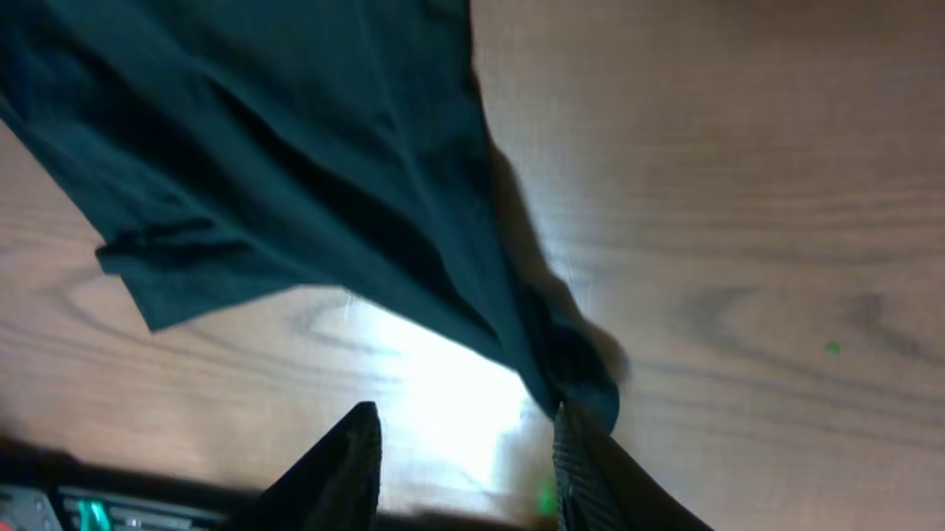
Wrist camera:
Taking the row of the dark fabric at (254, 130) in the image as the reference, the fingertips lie below it.
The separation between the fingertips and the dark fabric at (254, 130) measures 22.8 cm.
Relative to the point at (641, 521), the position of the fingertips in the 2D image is higher.
